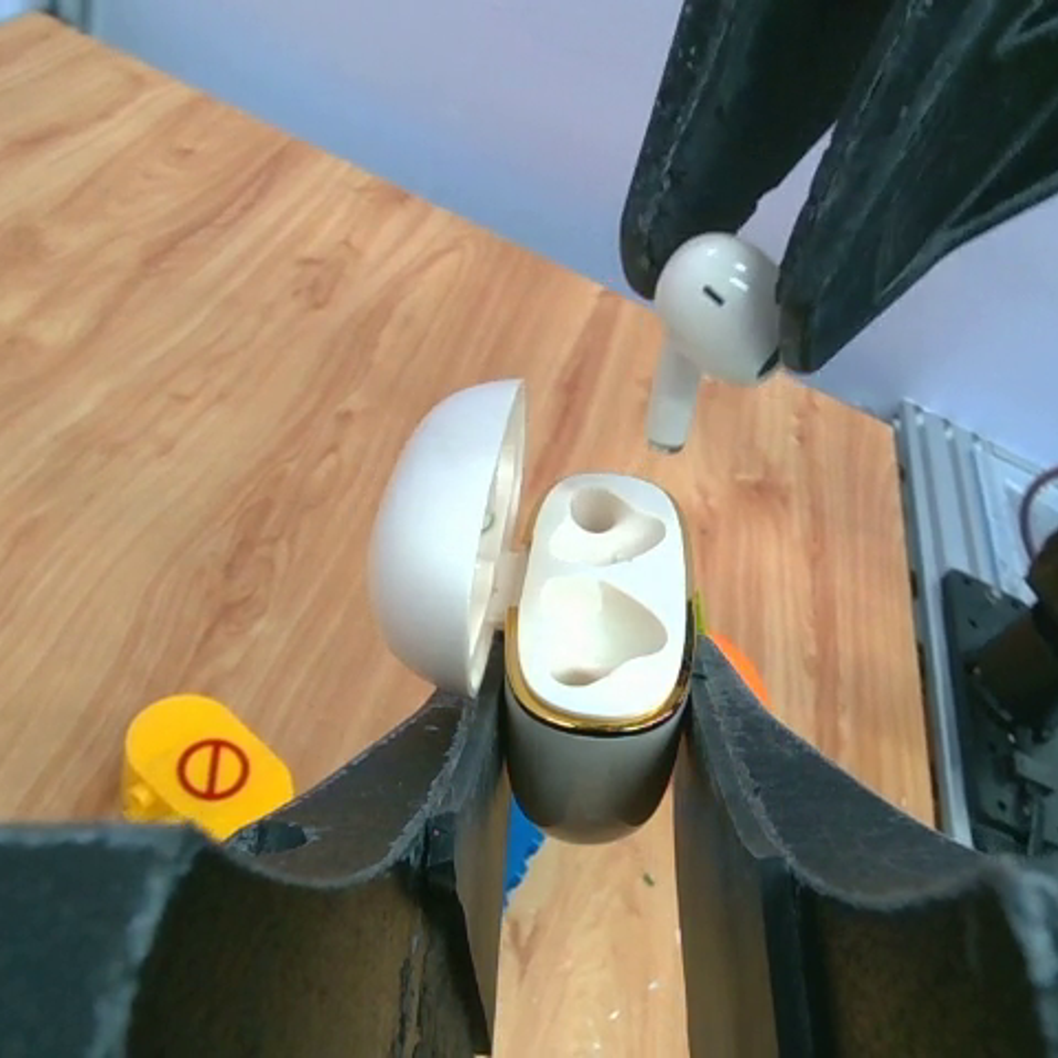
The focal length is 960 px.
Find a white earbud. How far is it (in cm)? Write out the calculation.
Position in the image: (717, 285)
Edge pixels: (664, 340), (774, 347)
Size in the image = √((774 − 664)² + (347 − 340)²) = 110 px
Actual size ≈ 1.3 cm
Depth = focal length × actual size ÷ size in the image = 960 × 1.3 ÷ 110 = 11.3 cm
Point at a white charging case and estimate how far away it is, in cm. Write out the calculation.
Position in the image: (587, 596)
Edge pixels: (415, 432), (675, 749)
Size in the image = √((675 − 415)² + (749 − 432)²) = 410 px
Actual size ≈ 4.9 cm
Depth = focal length × actual size ÷ size in the image = 960 × 4.9 ÷ 410 = 11.5 cm
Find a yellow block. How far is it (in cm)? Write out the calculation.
Position in the image: (203, 776)
Edge pixels: (125, 749), (291, 786)
Size in the image = √((291 − 125)² + (786 − 749)²) = 170 px
Actual size ≈ 5.7 cm
Depth = focal length × actual size ÷ size in the image = 960 × 5.7 ÷ 170 = 32.2 cm
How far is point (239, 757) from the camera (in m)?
0.338
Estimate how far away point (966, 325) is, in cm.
77.2
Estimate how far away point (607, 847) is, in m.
0.412
